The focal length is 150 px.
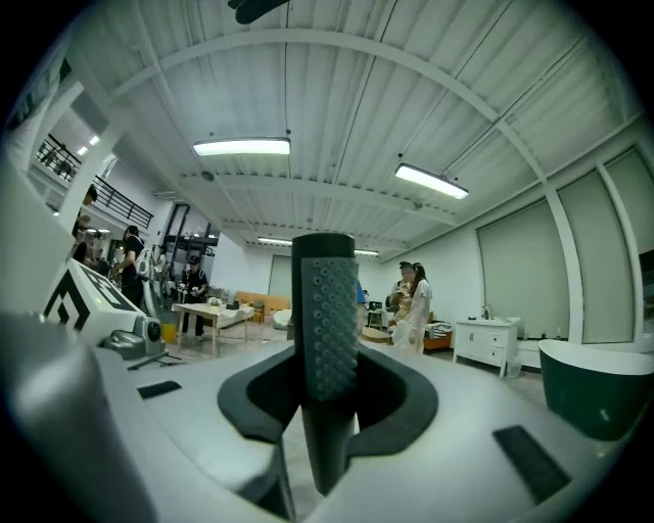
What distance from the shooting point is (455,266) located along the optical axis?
2903mm

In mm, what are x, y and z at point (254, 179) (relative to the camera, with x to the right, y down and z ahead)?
(-1192, -1345, 2170)

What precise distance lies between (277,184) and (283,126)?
3.086 ft

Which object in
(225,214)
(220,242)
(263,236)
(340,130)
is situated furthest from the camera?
(220,242)

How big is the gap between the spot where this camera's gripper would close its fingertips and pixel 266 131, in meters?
2.22

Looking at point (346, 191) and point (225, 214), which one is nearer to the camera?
point (346, 191)

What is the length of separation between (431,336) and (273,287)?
488.3 centimetres

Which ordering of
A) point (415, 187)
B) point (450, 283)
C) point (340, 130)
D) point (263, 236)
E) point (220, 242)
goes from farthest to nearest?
point (220, 242) → point (263, 236) → point (450, 283) → point (415, 187) → point (340, 130)

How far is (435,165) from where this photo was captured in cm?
168.6

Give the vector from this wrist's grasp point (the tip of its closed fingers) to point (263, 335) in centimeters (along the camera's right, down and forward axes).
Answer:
(-161.6, 174.5, 332.5)

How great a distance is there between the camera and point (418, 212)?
8.304 feet

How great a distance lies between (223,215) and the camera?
3.51 meters

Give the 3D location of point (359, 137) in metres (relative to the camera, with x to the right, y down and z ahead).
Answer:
(0.353, -1.469, 1.499)

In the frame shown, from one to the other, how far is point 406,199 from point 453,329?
290.7 centimetres

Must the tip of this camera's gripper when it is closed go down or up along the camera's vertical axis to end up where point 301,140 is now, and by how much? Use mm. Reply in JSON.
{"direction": "up", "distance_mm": 1554}

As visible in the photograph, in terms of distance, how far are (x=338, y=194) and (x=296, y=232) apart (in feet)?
7.02

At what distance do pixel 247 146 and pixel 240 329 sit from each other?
13.436 ft

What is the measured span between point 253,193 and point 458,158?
3.27 meters

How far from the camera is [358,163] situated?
1911 millimetres

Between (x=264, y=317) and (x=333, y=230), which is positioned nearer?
(x=333, y=230)

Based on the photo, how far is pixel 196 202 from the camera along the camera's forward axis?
2611 mm

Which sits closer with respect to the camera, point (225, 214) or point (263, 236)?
point (225, 214)

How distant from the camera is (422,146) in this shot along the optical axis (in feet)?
4.77

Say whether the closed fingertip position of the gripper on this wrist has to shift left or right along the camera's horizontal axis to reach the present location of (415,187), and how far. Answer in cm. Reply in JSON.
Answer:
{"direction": "right", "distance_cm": 141.8}

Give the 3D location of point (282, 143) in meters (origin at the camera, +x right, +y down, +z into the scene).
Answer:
(-0.476, -1.222, 1.316)

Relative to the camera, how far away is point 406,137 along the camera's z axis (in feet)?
4.56

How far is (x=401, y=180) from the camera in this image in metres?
2.09
